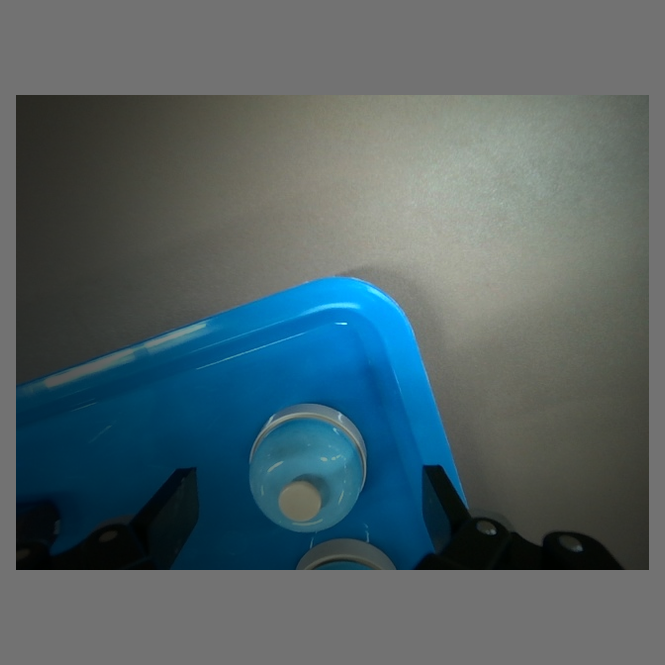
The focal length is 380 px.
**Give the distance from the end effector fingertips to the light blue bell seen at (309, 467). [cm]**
~1.8 centimetres.

